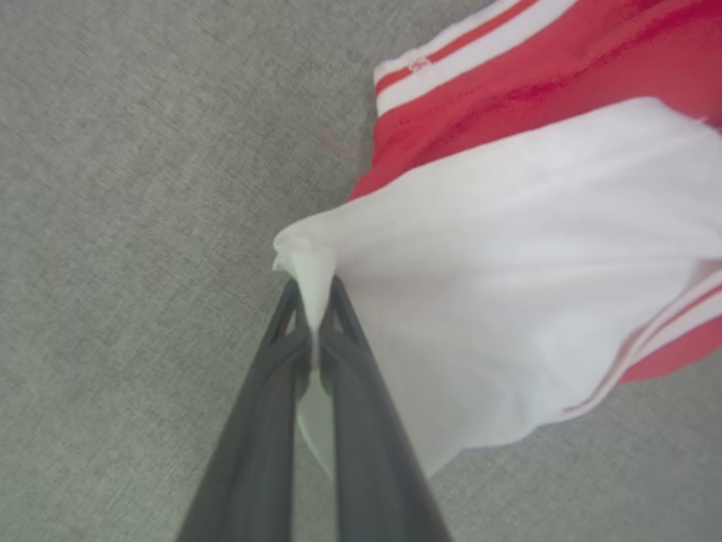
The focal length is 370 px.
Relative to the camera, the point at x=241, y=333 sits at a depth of 13 cm.
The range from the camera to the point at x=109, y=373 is 13 cm.
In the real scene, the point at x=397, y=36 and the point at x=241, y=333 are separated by 11 cm, point to point.
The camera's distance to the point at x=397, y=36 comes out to 12 cm.
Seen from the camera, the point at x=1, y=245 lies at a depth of 12 cm.
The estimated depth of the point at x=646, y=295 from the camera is 13 cm.
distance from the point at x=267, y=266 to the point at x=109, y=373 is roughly 7 cm
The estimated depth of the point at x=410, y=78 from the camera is 12 cm.
